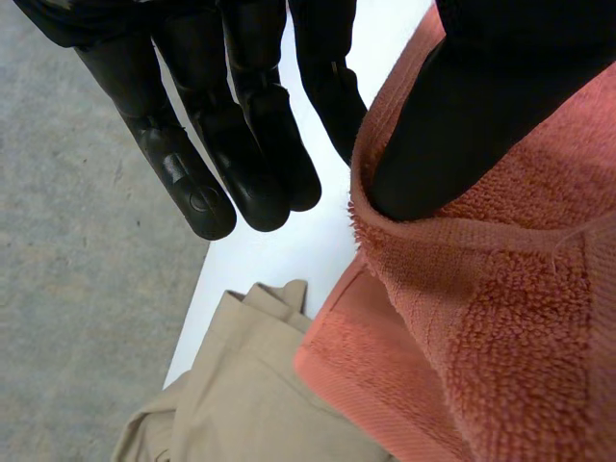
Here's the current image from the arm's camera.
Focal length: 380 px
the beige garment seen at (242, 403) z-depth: 0.26m
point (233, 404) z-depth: 0.26m
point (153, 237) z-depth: 0.47m
